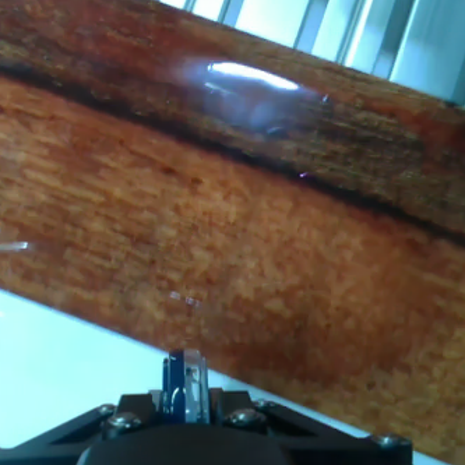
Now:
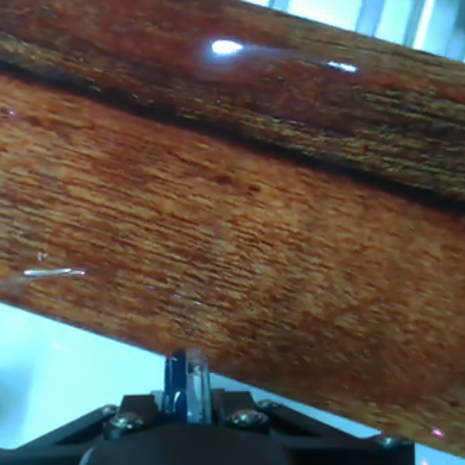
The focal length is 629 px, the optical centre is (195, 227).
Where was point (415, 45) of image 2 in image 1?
[346, 62]
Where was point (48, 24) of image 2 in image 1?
[18, 23]
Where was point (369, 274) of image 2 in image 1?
[296, 263]
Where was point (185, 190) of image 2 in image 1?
[133, 179]
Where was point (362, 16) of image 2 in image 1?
[301, 33]
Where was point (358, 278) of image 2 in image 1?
[286, 266]
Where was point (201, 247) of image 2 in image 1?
[145, 232]
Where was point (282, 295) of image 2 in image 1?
[217, 278]
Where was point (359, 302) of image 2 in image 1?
[286, 288]
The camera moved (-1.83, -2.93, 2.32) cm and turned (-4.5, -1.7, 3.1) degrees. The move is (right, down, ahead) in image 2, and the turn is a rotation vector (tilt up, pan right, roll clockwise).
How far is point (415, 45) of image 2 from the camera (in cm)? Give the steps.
Match in image 1: (346, 62)
Lens distortion: small
With the camera's turn undone = (346, 62) rotated by (4.5, 1.7, -3.1) degrees = (359, -2)
Disparity in x = 359 − 415 = -56 px
Pixels from centre = 359 − 195 = 164 px
Depth = (focal length × move right − pixels from centre × move ahead) / disparity = (629 × (-1.83) − 164 × 2.32) / (-56) = (-1151.07 − 380.48) / (-56) = -1531.55 / (-56) = 27.3 cm
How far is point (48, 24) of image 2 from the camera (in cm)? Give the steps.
Match in image 1: (18, 23)
Lens distortion: small
With the camera's turn undone = (18, 23) rotated by (4.5, 1.7, -3.1) degrees = (21, -21)
Disparity in y = -21 − 24 = -45 px
Pixels from centre = -21 − 227 = -248 px
Depth = (focal length × move down − pixels from centre × move ahead) / disparity = (629 × (-2.93) − (-248) × 2.32) / (-45) = (-1842.97 − (-575.36)) / (-45) = -1267.61 / (-45) = 28.2 cm
